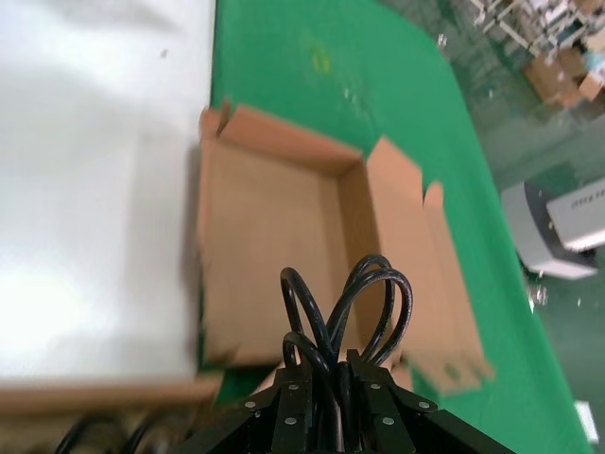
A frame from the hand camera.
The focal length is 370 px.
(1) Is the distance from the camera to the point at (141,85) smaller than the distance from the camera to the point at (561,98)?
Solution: yes
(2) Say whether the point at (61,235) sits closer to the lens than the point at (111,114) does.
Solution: yes
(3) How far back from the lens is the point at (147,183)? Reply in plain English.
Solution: Roughly 0.354 m.
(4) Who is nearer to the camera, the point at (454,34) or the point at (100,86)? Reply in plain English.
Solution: The nearer one is the point at (100,86).
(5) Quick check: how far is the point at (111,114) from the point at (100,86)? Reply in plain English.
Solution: About 0.035 m, straight-line.
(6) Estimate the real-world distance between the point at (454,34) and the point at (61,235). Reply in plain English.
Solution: Approximately 4.303 m.
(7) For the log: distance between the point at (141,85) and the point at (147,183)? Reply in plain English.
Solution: Approximately 0.121 m.
